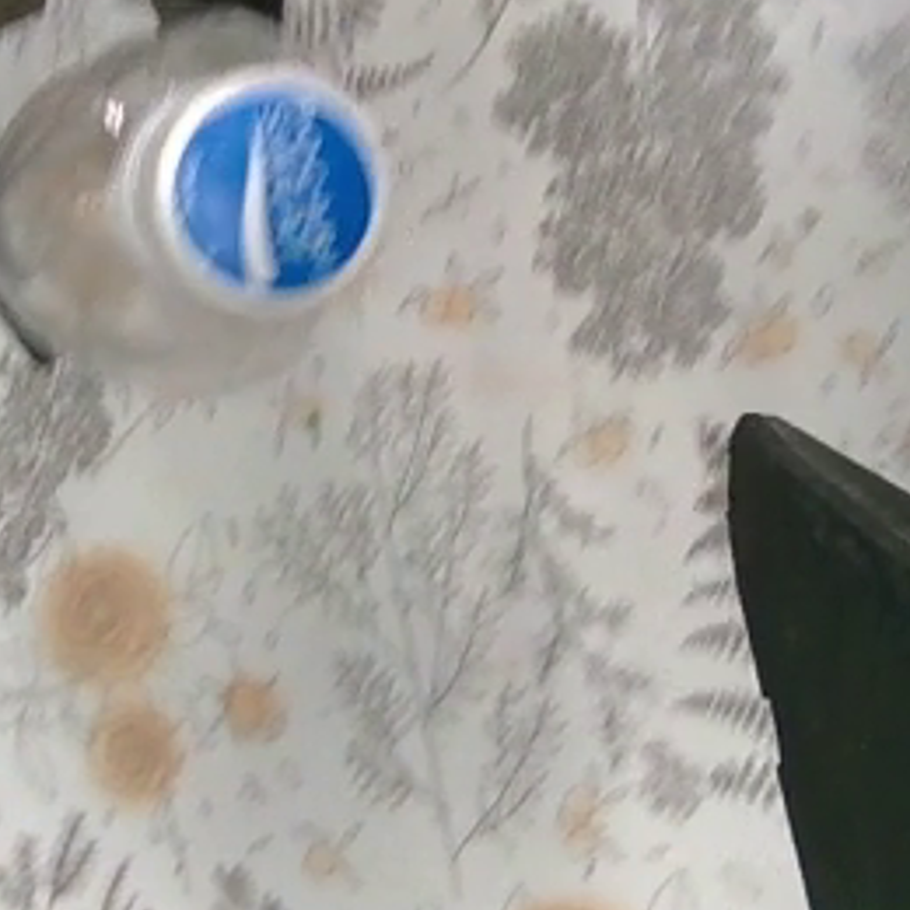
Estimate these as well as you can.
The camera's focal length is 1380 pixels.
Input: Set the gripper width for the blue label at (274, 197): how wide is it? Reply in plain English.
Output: The width of the blue label at (274, 197) is 0.024 m.
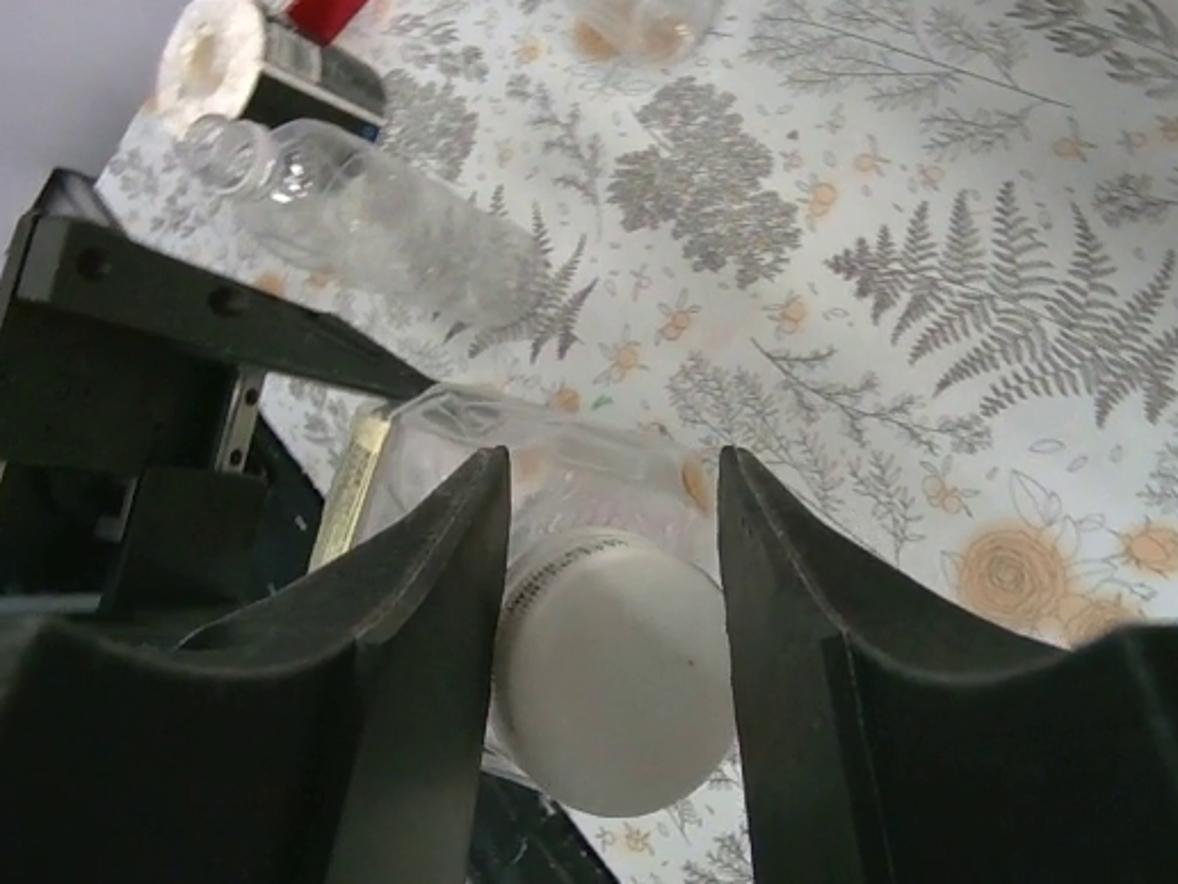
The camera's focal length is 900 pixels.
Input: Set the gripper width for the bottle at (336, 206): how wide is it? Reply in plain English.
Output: The width of the bottle at (336, 206) is 0.058 m.
